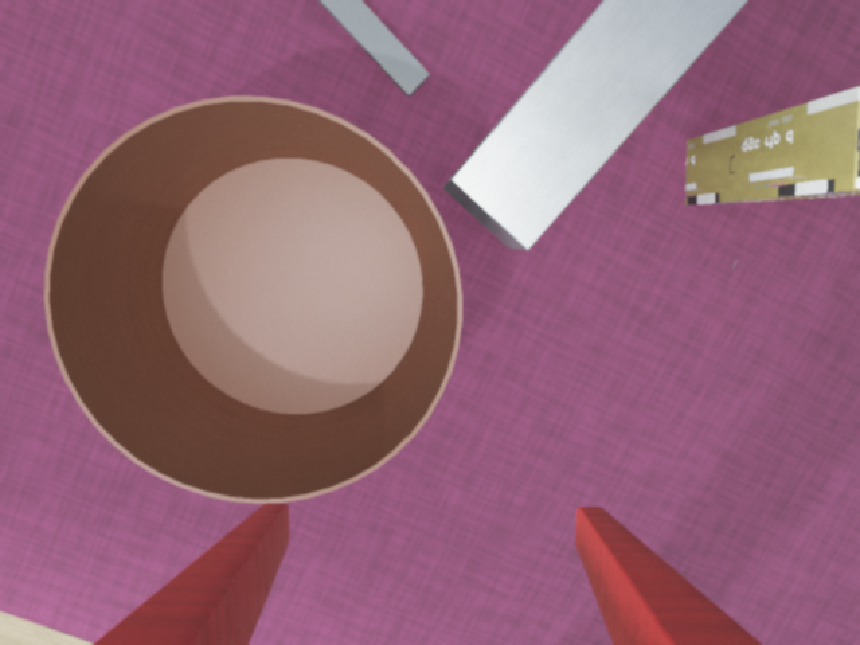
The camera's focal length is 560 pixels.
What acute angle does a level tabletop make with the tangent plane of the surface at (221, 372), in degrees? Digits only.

0

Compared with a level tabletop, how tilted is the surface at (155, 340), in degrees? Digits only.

78

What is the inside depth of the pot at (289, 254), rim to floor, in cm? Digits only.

9

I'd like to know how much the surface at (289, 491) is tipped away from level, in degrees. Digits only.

87

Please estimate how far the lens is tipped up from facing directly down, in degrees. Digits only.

10

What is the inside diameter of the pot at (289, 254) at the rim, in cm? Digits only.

19

